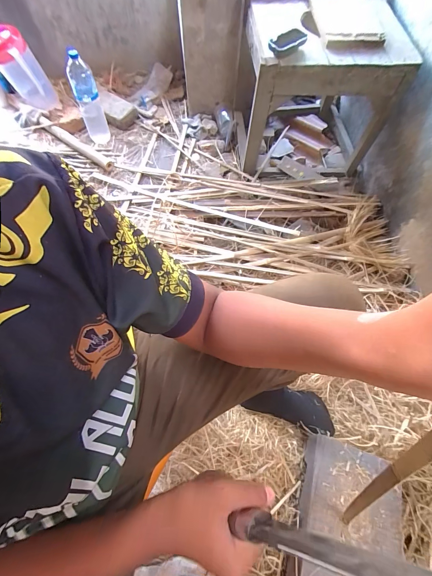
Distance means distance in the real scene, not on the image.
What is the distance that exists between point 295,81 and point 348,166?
44.2 centimetres

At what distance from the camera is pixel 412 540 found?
544mm

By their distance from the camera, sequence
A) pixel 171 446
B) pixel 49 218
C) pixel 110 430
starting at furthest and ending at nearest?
pixel 171 446
pixel 110 430
pixel 49 218

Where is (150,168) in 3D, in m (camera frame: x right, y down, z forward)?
(-0.251, -0.460, 1.053)

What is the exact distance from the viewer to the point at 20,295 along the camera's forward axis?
0.200 metres

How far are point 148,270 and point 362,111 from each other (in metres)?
1.195

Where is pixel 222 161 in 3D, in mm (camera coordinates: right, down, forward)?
(26, -489, 1061)

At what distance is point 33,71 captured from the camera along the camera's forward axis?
105.3cm

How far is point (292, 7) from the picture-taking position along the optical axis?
2.511ft

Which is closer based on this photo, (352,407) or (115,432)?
(115,432)

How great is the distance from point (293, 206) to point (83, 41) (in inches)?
46.04

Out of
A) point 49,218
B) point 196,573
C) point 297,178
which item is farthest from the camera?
point 297,178

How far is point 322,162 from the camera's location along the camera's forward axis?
115.1cm

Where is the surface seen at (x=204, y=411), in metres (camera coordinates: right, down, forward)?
(-0.017, 0.178, 0.393)

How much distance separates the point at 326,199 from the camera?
0.981 m

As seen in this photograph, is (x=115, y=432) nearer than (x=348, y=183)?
Yes

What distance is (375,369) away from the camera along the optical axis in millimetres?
149

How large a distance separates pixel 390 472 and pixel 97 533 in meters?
0.302

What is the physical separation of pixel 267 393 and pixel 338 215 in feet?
2.145

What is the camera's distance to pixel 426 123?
754 millimetres

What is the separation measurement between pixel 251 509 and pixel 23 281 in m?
0.282

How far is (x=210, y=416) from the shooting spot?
0.405 meters

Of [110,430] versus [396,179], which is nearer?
[110,430]
